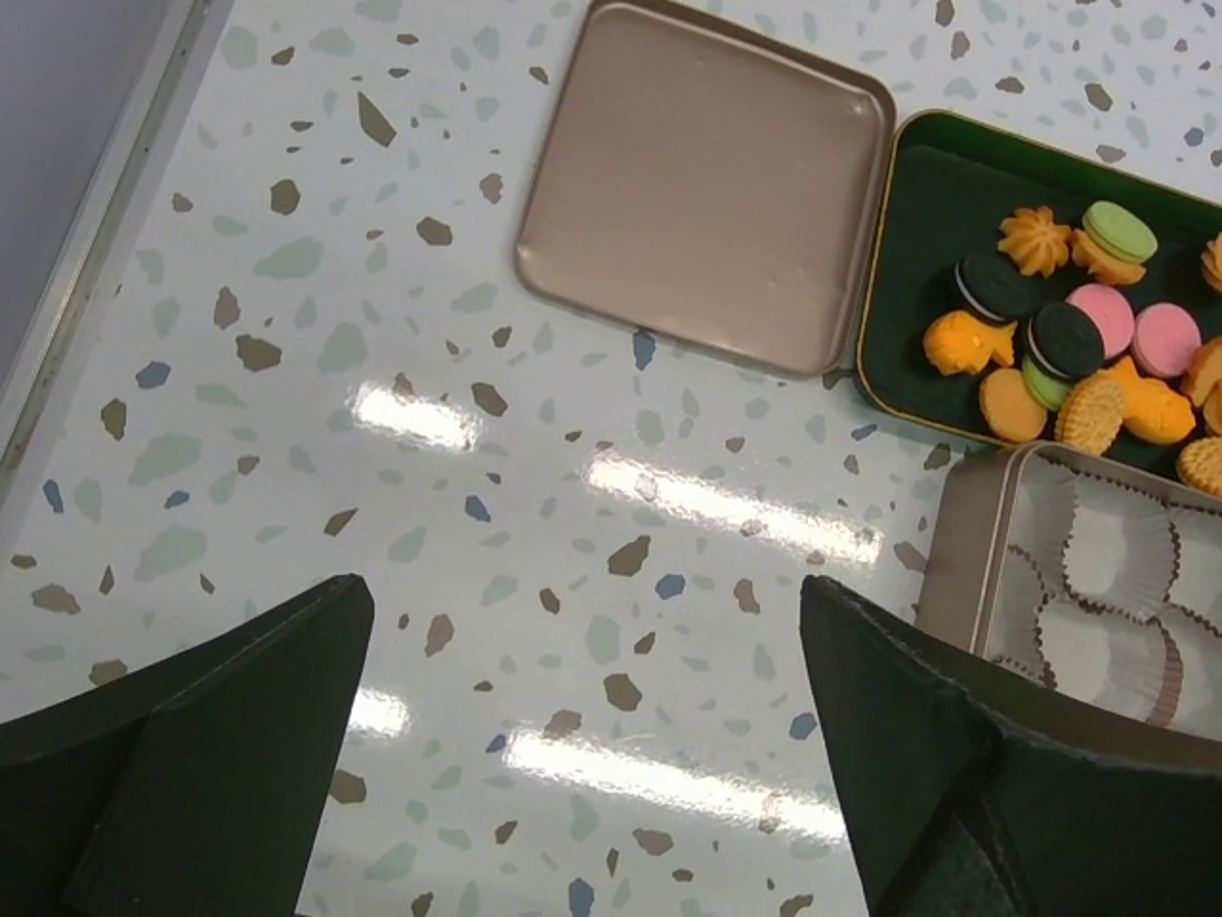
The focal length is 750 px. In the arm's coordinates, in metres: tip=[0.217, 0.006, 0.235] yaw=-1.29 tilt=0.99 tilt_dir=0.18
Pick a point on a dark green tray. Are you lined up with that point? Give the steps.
Dark green tray: pixel (961, 172)
Where the gripper would land if it went straight down: (533, 577)
Gap right in the image ~ 0.249 m
Gap up in the image ~ 0.236 m
Image right, in the arm's axes = (cos(yaw), sin(yaw)) = (cos(-1.29), sin(-1.29)) = (0.277, -0.961)
Image up, in the arm's axes = (-sin(yaw), cos(yaw)) = (0.961, 0.277)
Move = gap right * image right + gap up * image up = 0.249 * (0.277, -0.961) + 0.236 * (0.961, 0.277) = (0.296, -0.174) m
New position = tip + move = (0.217, 0.006) + (0.296, -0.174) = (0.513, -0.168) m
Distance to move = sqrt(0.296**2 + (-0.174)**2) = 0.343 m
Lined up (within 0.02 m)? 0.343 >= 0.02, so no
